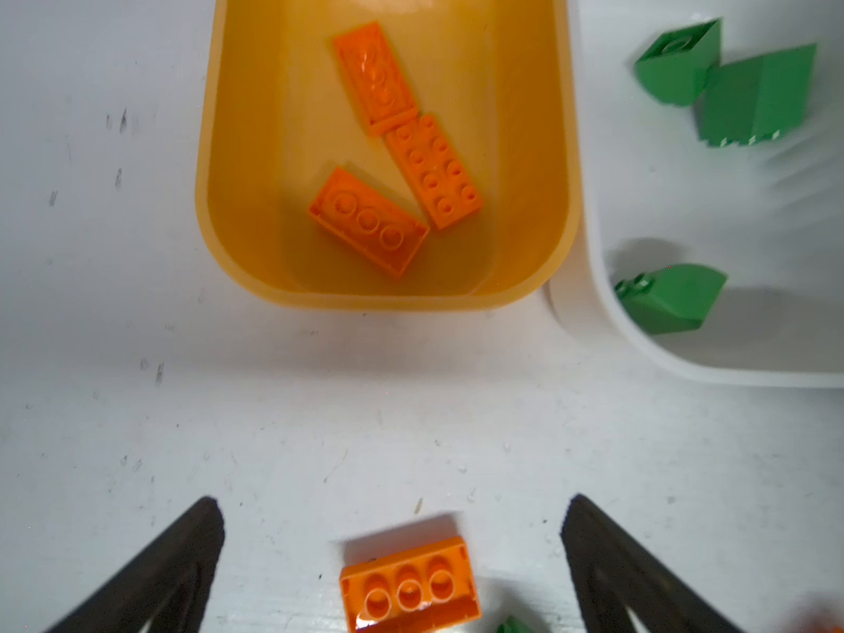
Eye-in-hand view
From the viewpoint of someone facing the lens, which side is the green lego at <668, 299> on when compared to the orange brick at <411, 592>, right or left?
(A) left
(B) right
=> (A)
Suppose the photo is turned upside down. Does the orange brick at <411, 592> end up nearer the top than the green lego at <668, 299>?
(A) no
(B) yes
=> (B)
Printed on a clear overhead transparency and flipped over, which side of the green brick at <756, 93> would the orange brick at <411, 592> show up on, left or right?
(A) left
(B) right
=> (B)
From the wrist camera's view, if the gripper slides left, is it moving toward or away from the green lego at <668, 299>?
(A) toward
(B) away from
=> (B)
